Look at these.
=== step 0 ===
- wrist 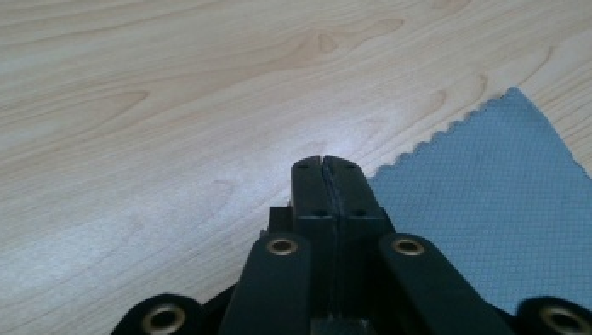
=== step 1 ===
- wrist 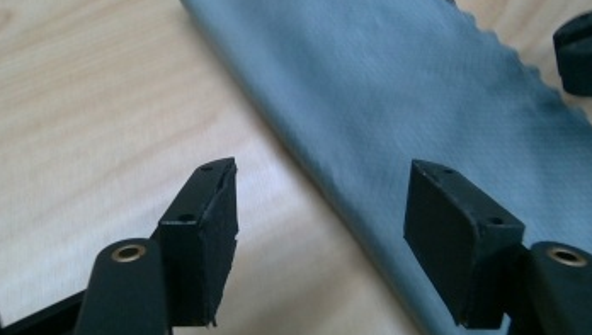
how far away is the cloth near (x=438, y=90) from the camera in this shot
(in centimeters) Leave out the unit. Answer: 16.3
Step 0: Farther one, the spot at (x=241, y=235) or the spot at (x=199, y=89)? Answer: spot at (x=199, y=89)
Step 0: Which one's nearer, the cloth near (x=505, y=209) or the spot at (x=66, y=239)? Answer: spot at (x=66, y=239)
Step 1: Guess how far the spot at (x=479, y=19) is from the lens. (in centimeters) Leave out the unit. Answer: 19.4
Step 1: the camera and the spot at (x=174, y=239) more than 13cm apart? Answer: No.
